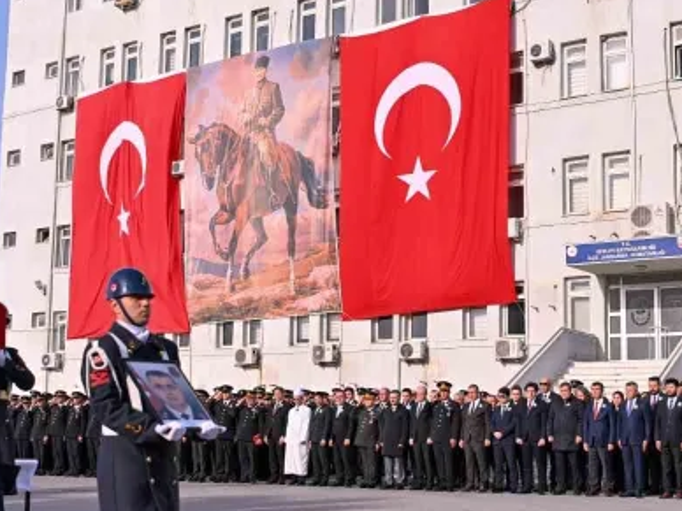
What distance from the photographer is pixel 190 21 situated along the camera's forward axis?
38.4 m

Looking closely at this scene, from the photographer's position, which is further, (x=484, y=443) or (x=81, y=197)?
(x=81, y=197)

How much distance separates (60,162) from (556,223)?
19606 mm

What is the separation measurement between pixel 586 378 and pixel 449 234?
5.60m

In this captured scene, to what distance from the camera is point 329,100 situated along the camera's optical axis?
33.1m

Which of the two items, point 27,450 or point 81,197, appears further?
point 81,197

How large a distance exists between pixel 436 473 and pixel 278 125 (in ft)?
48.2

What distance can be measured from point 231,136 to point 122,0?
27.6ft

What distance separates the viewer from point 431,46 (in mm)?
30952

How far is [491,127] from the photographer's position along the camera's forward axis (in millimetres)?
29575

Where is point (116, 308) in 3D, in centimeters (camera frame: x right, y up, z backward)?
(-123, -29, -653)

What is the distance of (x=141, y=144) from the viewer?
122 feet

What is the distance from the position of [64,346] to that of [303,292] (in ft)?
38.1

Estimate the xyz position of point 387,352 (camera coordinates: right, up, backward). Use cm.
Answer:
(127, -263, -3203)

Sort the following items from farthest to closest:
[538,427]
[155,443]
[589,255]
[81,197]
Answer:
1. [81,197]
2. [589,255]
3. [538,427]
4. [155,443]

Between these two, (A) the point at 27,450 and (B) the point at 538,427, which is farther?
(A) the point at 27,450

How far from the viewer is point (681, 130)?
2776 centimetres

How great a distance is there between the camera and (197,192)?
35.3 meters

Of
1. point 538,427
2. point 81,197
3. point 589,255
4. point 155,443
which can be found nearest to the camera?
point 155,443

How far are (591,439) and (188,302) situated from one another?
17970mm

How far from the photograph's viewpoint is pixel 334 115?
109 feet

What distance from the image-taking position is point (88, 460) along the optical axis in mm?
27580

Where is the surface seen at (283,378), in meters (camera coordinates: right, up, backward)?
(-1.65, -3.56, -34.08)
